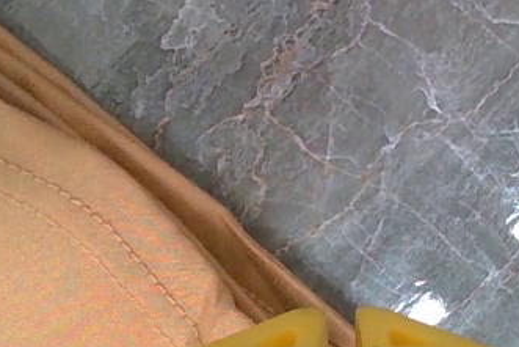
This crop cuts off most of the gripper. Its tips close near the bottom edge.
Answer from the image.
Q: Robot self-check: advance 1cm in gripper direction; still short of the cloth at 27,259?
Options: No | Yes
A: Yes
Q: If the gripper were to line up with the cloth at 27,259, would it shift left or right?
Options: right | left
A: left
